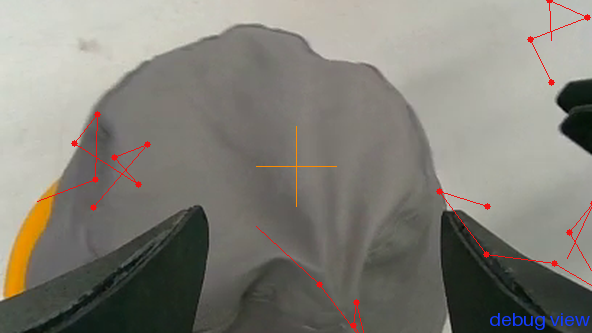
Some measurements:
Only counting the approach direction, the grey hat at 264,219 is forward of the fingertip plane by 3.8 centimeters.
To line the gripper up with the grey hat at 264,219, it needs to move 2.6 centimeters left.
